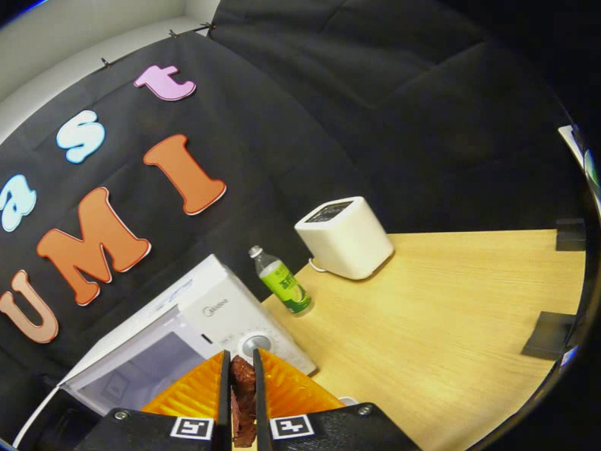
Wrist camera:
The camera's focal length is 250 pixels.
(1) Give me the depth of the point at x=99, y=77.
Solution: 22.8 inches
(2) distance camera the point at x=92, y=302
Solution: 20.8 inches
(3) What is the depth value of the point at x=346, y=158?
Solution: 37.3 inches
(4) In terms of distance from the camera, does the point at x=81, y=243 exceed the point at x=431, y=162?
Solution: No
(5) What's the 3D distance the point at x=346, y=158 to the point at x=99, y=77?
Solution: 44.5 inches
